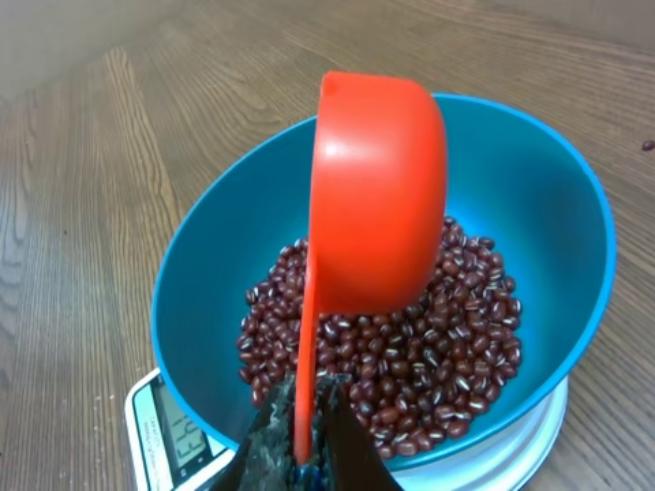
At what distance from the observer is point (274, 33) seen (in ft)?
1.905

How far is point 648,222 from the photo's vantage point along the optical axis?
9.64 inches

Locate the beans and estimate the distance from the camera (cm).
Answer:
(430, 356), 17.8 cm

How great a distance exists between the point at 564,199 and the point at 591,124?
183 millimetres

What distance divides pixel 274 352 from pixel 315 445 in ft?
0.396

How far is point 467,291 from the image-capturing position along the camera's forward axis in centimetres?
19.3

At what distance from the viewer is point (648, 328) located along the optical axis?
0.690ft

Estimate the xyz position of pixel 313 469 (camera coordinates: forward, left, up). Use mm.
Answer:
(68, 2, -35)

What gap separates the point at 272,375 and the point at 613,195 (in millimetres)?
223

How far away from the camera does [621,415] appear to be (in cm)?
19.1

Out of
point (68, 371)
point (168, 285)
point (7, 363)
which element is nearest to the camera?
point (168, 285)

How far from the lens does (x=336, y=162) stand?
0.309 feet

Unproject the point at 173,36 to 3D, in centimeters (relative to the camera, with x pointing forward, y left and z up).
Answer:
(70.1, 24.7, 33.6)

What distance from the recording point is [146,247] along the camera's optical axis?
1.203 feet

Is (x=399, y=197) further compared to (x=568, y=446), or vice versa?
(x=568, y=446)

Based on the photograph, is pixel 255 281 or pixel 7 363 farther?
pixel 7 363

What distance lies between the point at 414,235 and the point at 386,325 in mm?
99

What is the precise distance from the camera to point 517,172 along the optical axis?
0.187 m
